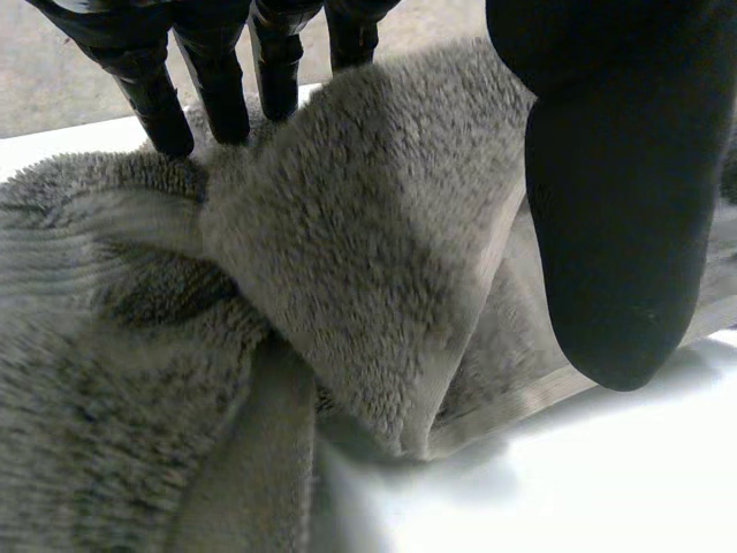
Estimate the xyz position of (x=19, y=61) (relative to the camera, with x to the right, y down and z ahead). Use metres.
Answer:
(-0.430, -0.269, 0.551)

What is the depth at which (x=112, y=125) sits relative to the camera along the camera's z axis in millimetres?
601

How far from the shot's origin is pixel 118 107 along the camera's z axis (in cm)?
61.6

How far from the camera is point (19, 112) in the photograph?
574 mm

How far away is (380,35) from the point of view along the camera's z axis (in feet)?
2.367

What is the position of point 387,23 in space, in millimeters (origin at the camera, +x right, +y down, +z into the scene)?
(29, -410, 717)

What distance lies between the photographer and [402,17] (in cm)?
72.4

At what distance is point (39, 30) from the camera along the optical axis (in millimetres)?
545

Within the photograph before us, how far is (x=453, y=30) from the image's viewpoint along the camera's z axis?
77.1 cm

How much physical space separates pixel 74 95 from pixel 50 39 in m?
0.064

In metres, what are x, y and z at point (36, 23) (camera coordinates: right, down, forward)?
(-0.402, -0.309, 0.541)

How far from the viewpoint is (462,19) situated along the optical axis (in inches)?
30.22

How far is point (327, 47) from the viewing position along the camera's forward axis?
697 mm
